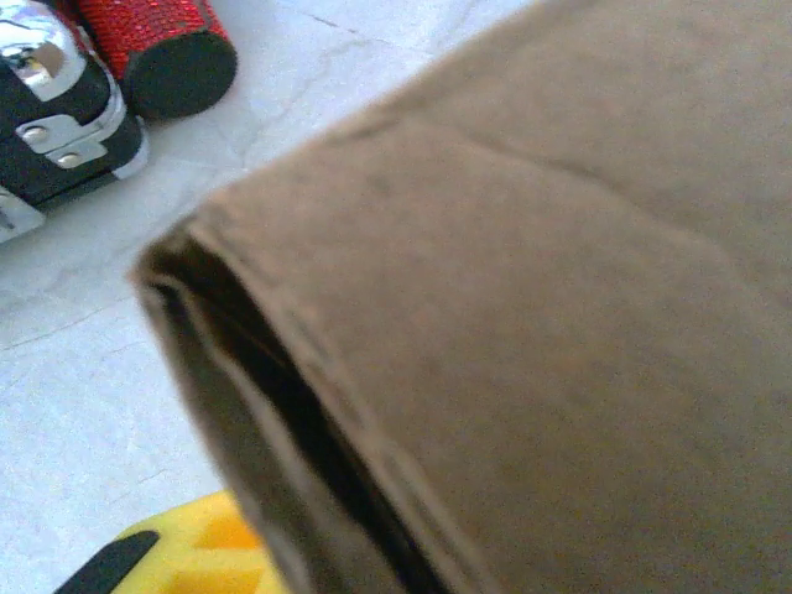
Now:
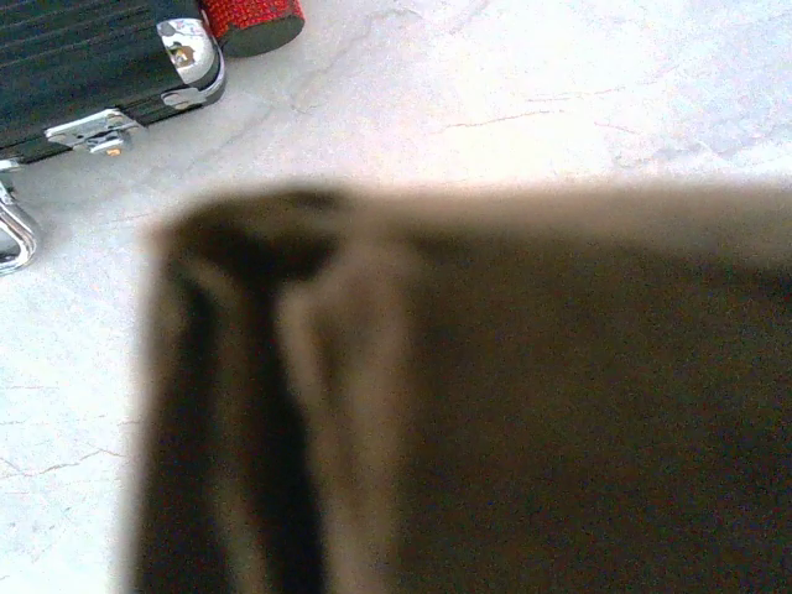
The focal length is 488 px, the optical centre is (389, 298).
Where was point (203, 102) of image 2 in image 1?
[104, 155]
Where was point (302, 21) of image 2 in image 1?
[231, 51]
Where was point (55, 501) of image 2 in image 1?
out of view
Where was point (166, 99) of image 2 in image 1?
[29, 138]
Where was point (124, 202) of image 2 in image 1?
[20, 321]
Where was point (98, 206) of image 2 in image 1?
out of view
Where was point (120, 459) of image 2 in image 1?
out of view
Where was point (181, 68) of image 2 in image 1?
[23, 70]
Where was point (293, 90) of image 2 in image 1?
[241, 147]
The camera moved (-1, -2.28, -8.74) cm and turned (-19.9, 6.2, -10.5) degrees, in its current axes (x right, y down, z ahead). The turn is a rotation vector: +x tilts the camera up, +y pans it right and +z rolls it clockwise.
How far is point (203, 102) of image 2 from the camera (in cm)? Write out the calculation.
Same point in image 1: (104, 155)
Lens distortion: small
With the camera's turn undone = (104, 155) rotated by (19.9, -6.2, 10.5) degrees = (11, -160)
Parallax in y = -160 - 102 = -262 px
Pixels from centre = -160 - 298 = -458 px
Depth = (focal length * move down - pixels from centre * move ahead) / parallax = (488 * (-2.28) - (-458) * (-8.74)) / (-262) = (-1112.64 - 4002.92) / (-262) = -5115.56 / (-262) = 19.5 cm
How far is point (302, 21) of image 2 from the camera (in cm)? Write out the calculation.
Same point in image 1: (231, 51)
Lens distortion: small
With the camera's turn undone = (231, 51) rotated by (19.9, -6.2, 10.5) degrees = (193, -286)
Parallax in y = -286 - 21 = -307 px
Pixels from centre = -286 - 298 = -584 px
Depth = (focal length * move down - pixels from centre * move ahead) / parallax = (488 * (-2.28) - (-584) * (-8.74)) / (-307) = (-1112.64 - 5104.16) / (-307) = -6216.8 / (-307) = 20.3 cm
